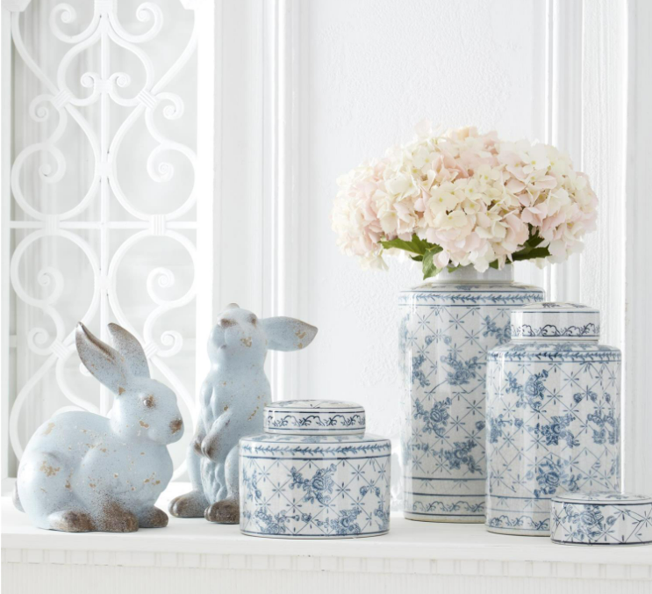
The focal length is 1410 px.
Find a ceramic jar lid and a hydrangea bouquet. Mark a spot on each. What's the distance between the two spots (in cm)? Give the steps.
Ceramic jar lid: at (314, 417), depth ≈ 164.6 cm
Hydrangea bouquet: at (464, 204), depth ≈ 173.3 cm
Difference across the image ≈ 31.4 cm
Depth difference = 173.3 − 164.6 = 8.7 cm
Straight-line distance = √(difference across the image² + depth difference²) = √(31.4² + 8.7²) = 32.6 cm
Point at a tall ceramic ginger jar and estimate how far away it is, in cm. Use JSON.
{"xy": [450, 387], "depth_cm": 177.9}
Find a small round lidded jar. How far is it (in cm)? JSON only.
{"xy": [549, 415], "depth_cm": 166.0}
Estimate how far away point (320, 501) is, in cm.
162.2
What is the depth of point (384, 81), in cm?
229.7
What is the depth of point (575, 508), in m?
1.601
